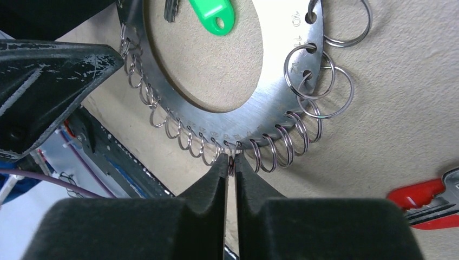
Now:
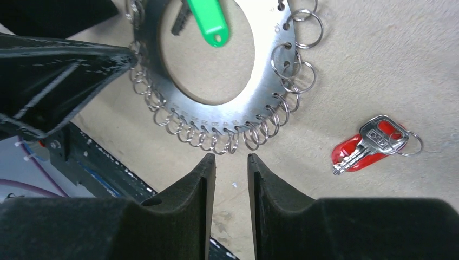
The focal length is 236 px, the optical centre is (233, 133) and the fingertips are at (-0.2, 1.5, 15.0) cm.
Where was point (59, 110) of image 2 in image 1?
[36, 126]
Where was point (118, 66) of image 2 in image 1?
[97, 70]
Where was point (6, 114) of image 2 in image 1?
out of view
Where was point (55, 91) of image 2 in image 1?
[20, 106]
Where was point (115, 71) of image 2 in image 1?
[95, 76]
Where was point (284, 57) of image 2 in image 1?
[304, 64]
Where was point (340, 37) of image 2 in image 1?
[398, 30]
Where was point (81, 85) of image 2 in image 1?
[57, 95]
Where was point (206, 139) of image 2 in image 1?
[207, 150]
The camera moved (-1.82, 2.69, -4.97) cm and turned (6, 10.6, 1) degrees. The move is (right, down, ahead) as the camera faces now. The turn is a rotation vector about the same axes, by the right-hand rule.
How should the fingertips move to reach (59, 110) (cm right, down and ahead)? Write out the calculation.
Match in image 1: (36, 126)
Lens distortion: small
Without the rotation = (36, 126) rotated by (-6, -10.6, -1) degrees = (-54, 157)
Disparity in x = -54 - 59 = -113 px
Pixels from centre = -54 - 233 = -287 px
Depth = (focal length · move right - pixels from centre · move ahead) / disparity = (236 · (-1.82) - (-287) · (-4.97)) / (-113) = (-429.52 - 1426.39) / (-113) = -1855.91 / (-113) = 16.4 cm
Right of the camera ≈ -12.3 cm
Down from the camera ≈ -1.6 cm
From the fingertips = (right, down, depth) - fingertips = (-12.3, -1.6, 16.4) - (-0.2, 1.5, 15.0) = (-12.1, -3.1, 1.4) cm
Is that point where the fingertips would close? no
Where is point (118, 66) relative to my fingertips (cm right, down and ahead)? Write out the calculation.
Match in image 1: (97, 70)
Lens distortion: small
Without the rotation = (97, 70) rotated by (-6, -10.6, -1) degrees = (34, 92)
Disparity in x = 34 - 118 = -84 px
Pixels from centre = 34 - 233 = -199 px
Depth = (focal length · move right - pixels from centre · move ahead) / disparity = (236 · (-1.82) - (-199) · (-4.97)) / (-84) = (-429.52 - 989.03) / (-84) = -1418.55 / (-84) = 16.9 cm
Right of the camera = (x - centre x) · depth / focal length = (118 - 233) · 16.9 / 236 = -8.2 cm
Down from the camera = (y - centre y) · depth / focal length = (66 - 133) · 16.9 / 236 = -4.8 cm
From the fingertips = (right, down, depth) - fingertips = (-8.2, -4.8, 16.9) - (-0.2, 1.5, 15.0) = (-8.0, -6.3, 1.9) cm
Is that point where the fingertips would close? no
